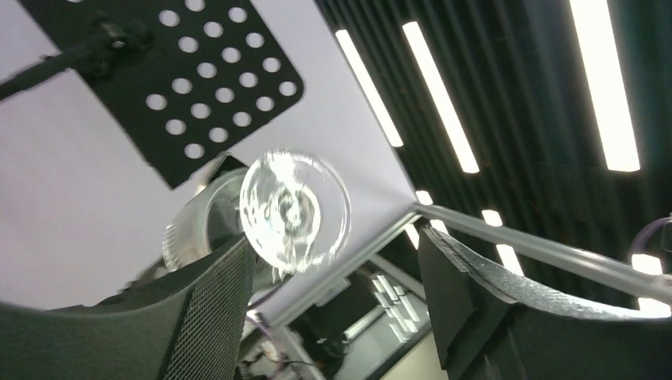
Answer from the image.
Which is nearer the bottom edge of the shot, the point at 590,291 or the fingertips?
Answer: The point at 590,291 is closer to the bottom edge than the fingertips.
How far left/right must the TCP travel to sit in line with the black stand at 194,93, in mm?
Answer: 219 mm to the left, more or less.
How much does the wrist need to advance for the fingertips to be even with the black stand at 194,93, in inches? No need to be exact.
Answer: 14 in.
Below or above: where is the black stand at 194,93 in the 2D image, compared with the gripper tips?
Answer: In the 2D image, the black stand at 194,93 is above the gripper tips.
